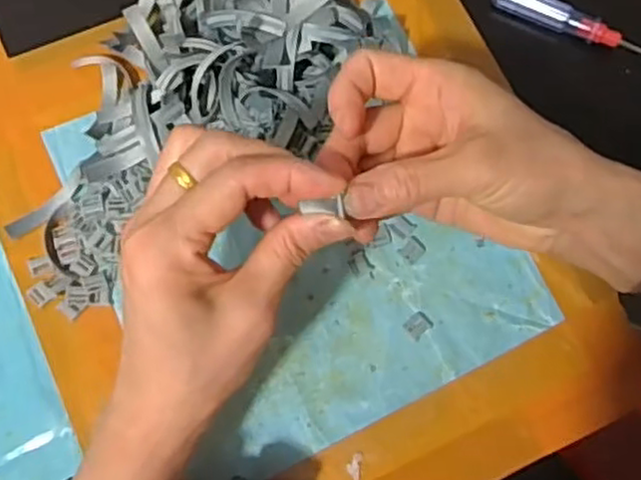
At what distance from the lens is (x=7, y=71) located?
44.4cm

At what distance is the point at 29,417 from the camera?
0.377 m

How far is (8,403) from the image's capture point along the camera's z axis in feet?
1.249

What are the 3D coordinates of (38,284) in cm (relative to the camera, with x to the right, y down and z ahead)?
(-15.3, 2.5, 39.7)

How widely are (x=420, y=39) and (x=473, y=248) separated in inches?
5.41

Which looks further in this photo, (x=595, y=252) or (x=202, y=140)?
(x=595, y=252)

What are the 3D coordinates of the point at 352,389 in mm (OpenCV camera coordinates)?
(17, 80, 372)

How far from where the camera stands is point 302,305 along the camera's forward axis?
1.272 feet

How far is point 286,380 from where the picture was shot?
37.6 cm

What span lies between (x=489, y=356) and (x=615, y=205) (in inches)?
4.34

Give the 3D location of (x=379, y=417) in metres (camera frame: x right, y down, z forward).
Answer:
(0.032, 0.095, 0.368)

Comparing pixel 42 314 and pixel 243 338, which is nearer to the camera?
pixel 243 338

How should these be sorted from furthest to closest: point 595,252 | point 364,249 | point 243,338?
1. point 364,249
2. point 595,252
3. point 243,338

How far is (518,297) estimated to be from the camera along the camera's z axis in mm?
382

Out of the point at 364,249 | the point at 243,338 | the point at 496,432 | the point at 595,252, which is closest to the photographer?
the point at 243,338

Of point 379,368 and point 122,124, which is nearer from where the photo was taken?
point 379,368

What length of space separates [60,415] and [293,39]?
23.9cm

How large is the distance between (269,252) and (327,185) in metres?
0.037

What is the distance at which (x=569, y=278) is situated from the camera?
0.380 m

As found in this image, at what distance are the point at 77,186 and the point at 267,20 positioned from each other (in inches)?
5.61

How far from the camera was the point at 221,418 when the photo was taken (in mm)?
373

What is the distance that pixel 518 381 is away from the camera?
367 mm

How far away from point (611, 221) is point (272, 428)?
0.200 metres
